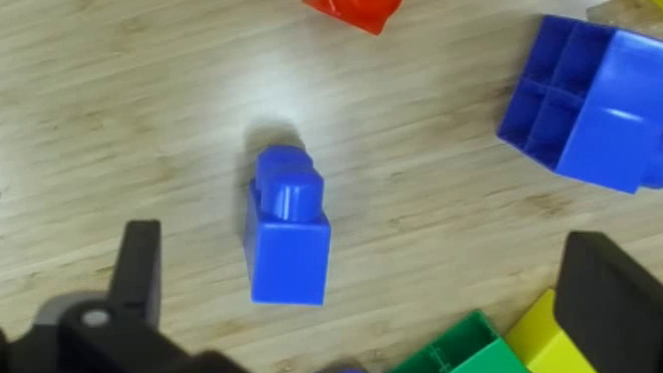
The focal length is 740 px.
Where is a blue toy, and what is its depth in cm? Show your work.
Location: (609, 82)
Edges: (580, 179), (640, 35)
Apparent size = sqrt((640 - 580)^2 + (179 - 35)^2) = 156 px
Physical size: about 6.2 cm
Distance = focal length * physical size / apparent size = 740 * 6.2 / 156 = 29.4 cm
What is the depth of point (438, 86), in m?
0.361
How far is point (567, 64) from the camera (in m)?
0.323
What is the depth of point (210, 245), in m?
0.380
